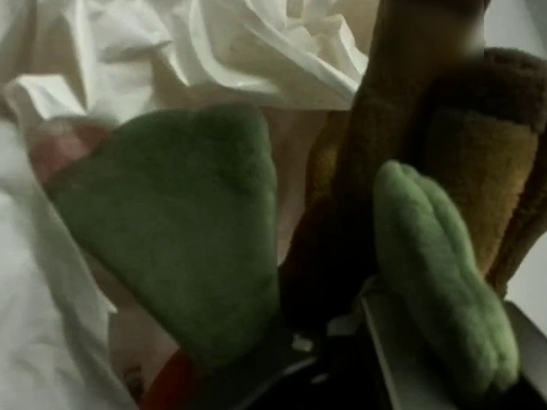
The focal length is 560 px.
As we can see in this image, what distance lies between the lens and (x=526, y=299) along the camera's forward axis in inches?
11.40

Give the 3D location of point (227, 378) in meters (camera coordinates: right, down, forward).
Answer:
(-0.009, 0.033, 0.105)

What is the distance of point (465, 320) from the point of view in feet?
0.322

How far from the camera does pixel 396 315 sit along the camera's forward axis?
0.387ft

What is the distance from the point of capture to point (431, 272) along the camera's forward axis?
0.105 metres

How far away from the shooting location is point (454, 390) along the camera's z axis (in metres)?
0.097

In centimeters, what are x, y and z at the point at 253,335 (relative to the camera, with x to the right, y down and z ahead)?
(-0.5, 3.1, 13.2)

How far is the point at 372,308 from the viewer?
0.396 feet

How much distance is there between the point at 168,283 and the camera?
0.135m

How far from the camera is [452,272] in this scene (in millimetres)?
104

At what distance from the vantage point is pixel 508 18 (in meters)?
0.265

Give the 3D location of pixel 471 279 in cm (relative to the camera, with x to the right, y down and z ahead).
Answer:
(3.7, 1.4, 10.3)
